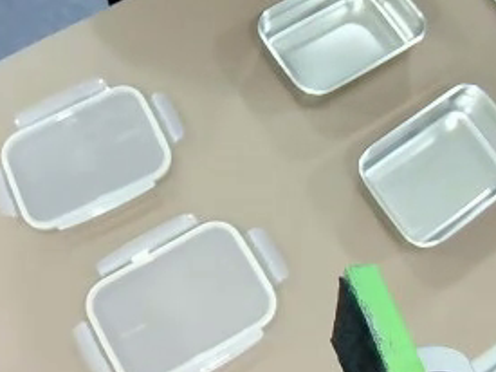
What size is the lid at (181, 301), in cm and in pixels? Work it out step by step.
Real span ≈ 19.2 cm
Edge pixels: (101, 344), (257, 261)
Span in the image = √((257 - 101)² + (344 - 261)²) = 177 px
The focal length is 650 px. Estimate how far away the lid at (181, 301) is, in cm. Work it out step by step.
Distance = focal length · real span / span in the image = 650 · 19.2 / 177 = 70.5 cm
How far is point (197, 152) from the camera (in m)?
0.753
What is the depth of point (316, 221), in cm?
70.4
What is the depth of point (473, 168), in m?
0.705
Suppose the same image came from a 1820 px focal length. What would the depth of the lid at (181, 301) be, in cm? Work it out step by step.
Distance = focal length · real span / span in the image = 1820 · 19.2 / 177 = 197.4 cm
